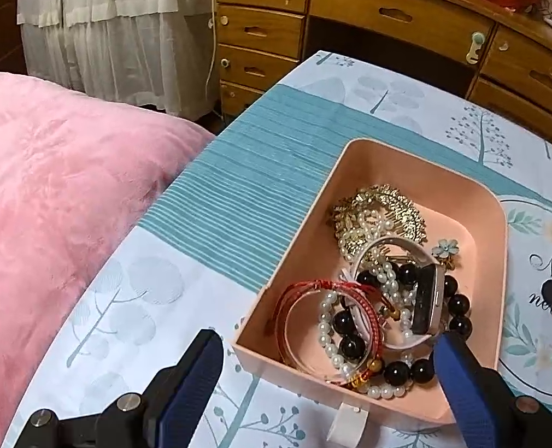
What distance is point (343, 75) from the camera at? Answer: Point (343, 75) sits about 15.3in away.
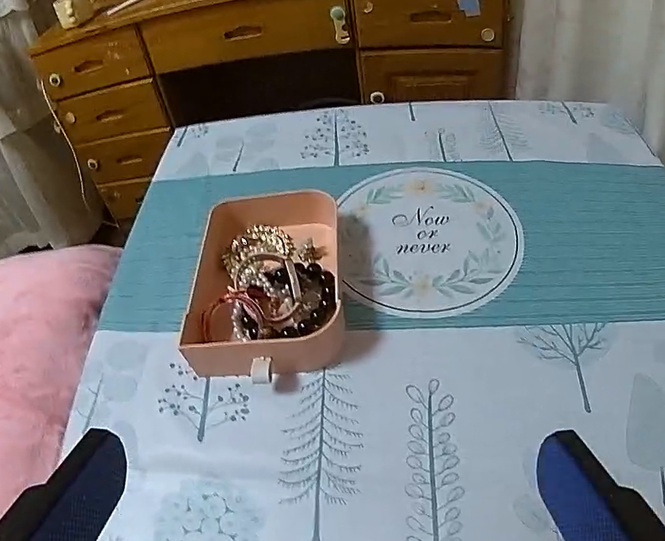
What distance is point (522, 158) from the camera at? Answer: Point (522, 158) sits about 21.6in away.
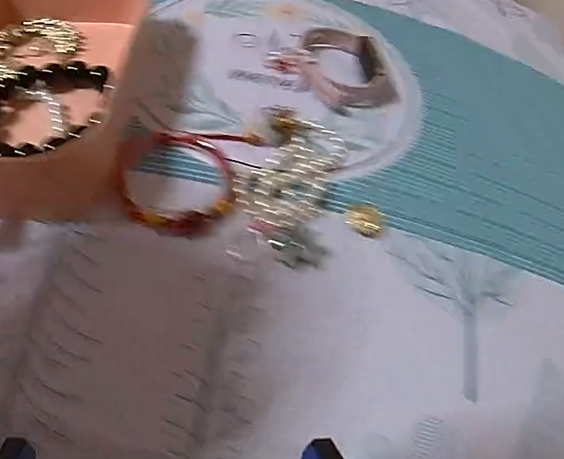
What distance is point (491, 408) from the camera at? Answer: Point (491, 408) sits about 8.7in away.
